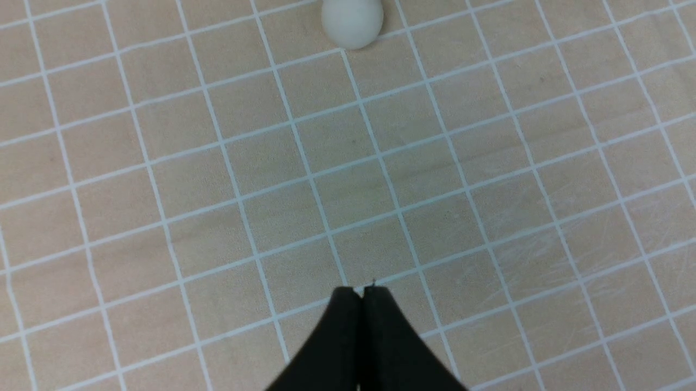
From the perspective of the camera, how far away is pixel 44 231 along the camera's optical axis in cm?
30.1

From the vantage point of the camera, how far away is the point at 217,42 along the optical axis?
0.33m

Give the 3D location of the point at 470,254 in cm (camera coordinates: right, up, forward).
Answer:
(7.7, -3.4, 31.5)

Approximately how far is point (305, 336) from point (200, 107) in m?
0.16

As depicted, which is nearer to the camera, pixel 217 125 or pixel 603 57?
pixel 217 125

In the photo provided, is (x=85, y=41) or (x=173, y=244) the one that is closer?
(x=173, y=244)

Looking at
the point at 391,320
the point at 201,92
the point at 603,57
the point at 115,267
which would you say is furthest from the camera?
the point at 603,57

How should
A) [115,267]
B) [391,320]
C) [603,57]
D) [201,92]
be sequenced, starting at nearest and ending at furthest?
[391,320]
[115,267]
[201,92]
[603,57]

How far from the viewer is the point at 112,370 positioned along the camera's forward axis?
0.29 metres

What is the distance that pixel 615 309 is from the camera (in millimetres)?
315

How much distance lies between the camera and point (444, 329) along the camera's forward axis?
0.31 m

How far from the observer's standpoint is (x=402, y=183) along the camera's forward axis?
1.050 ft

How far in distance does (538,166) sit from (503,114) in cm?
4.2

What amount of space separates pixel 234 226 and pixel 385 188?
0.326ft

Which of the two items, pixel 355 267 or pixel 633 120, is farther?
pixel 633 120

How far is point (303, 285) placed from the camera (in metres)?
0.30

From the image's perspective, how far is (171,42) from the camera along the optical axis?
32.8cm

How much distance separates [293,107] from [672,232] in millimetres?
264

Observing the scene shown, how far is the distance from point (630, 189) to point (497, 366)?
14.8 centimetres

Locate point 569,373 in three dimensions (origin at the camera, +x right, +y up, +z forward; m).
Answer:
(0.136, -0.107, 0.306)

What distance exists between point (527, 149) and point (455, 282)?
102 millimetres

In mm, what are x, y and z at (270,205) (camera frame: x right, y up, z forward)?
(-51, -2, 312)

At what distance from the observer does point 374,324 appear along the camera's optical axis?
9.5cm
